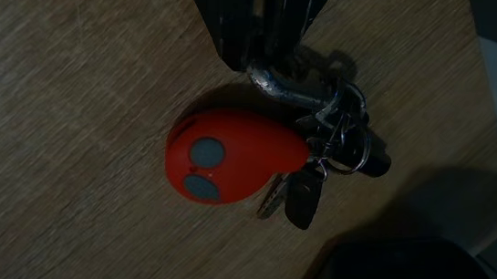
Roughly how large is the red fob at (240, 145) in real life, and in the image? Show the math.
Actual size ≈ 4.3 cm
Edges: (170, 180), (281, 125)
Size in pixels = √((281 − 170)² + (180 − 125)²) = 124 px
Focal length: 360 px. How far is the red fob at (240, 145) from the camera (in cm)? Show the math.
Distance = focal length × actual size / size in pixels = 360 × 4.3 / 124 = 12.5 cm
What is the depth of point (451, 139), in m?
0.199
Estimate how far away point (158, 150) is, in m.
0.134
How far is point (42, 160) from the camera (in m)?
0.120
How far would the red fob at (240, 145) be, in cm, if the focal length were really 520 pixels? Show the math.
Distance = focal length × actual size / size in pixels = 520 × 4.3 / 124 = 18.0 cm
